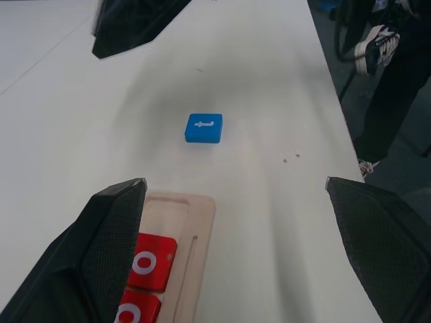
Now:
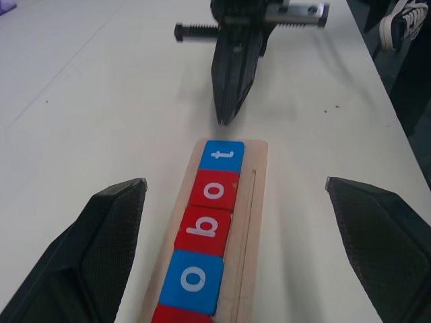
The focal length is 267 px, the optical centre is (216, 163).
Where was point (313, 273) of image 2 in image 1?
out of view
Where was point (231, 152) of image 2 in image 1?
moved
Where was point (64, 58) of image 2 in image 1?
[19, 68]
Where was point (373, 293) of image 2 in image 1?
on the gripper
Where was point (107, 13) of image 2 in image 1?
[74, 21]
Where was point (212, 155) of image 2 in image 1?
moved
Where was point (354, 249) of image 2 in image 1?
on the gripper
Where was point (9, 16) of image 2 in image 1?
out of view
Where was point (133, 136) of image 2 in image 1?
[80, 166]
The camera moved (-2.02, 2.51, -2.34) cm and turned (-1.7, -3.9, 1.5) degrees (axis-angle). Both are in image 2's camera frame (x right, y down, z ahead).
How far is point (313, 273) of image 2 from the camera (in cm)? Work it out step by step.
In image 1: out of view, so can't triangulate
Depth by eye ≈ 15.7 cm
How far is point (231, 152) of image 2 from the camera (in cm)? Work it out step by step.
In image 1: it moved, so can't triangulate
Depth by eye ≈ 20.0 cm
